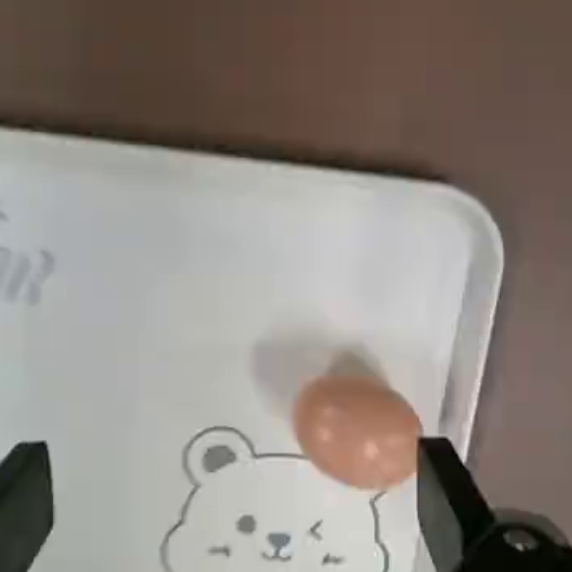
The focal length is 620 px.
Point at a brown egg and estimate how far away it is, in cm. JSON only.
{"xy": [355, 426], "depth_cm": 24.8}
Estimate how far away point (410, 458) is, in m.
0.25
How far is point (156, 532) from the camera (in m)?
0.28
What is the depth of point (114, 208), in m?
0.25
